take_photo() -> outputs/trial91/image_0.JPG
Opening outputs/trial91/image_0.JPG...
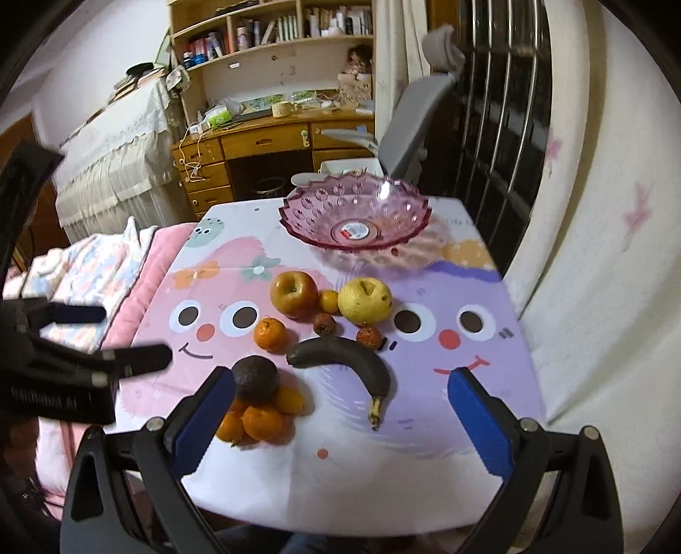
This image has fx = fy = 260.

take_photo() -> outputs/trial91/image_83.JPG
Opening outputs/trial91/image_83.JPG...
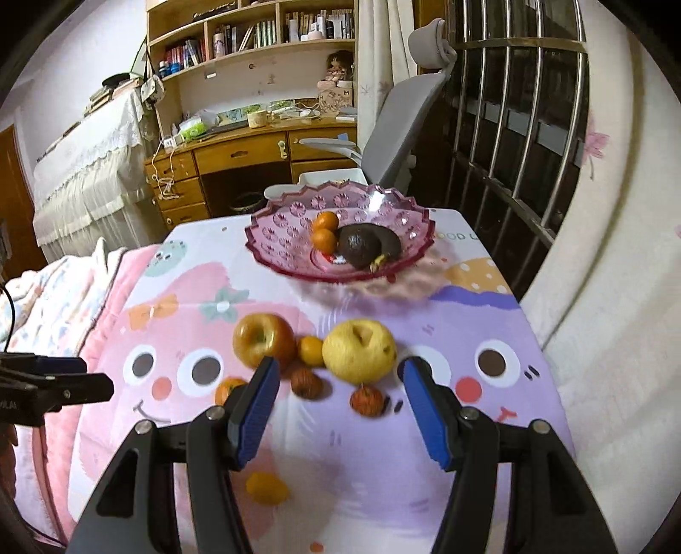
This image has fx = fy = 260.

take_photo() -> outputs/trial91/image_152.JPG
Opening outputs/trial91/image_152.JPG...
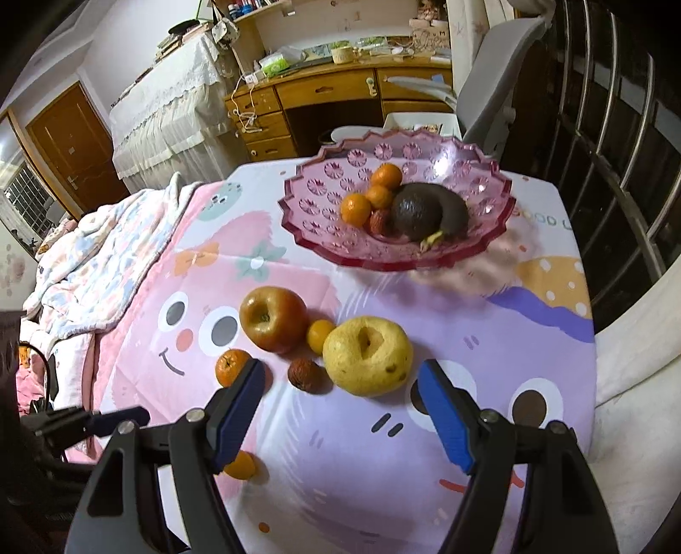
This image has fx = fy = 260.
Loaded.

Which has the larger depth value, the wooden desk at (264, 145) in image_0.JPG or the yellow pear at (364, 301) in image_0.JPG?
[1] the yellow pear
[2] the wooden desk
[2]
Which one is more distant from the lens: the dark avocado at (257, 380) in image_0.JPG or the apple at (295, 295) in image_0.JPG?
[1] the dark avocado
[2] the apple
[2]
